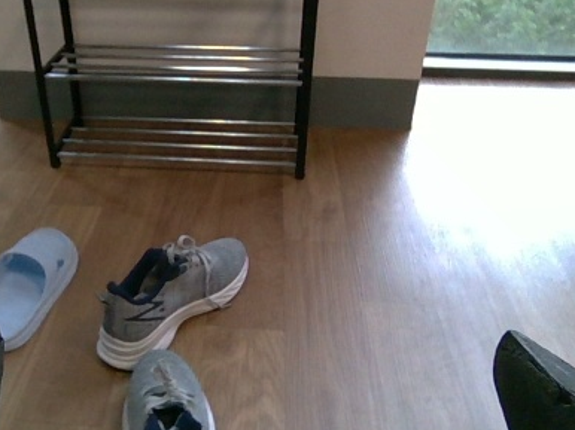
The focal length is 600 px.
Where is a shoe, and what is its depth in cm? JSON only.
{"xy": [179, 280], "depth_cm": 76.5}
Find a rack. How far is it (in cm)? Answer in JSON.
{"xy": [265, 145], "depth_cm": 128.0}
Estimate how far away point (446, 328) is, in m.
0.812
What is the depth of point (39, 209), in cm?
108.0
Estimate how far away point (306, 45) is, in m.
1.105
